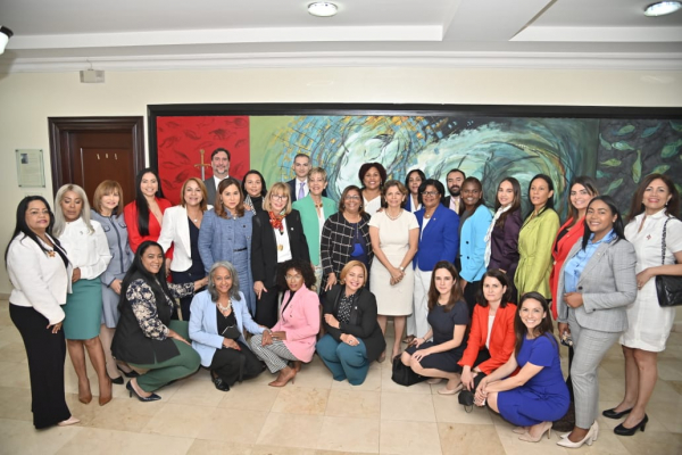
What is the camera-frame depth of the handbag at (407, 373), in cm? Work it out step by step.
Opposite edges: (395, 356), (423, 381)
Real size across the view ~ 28.2 cm
Size in the image = sqrt((423 - 395)**2 + (381 - 356)**2) = 38 px
Focal length ~ 440 px
Distance = focal length * real size / size in the image = 440 * 28.2 / 38 = 326.5 cm
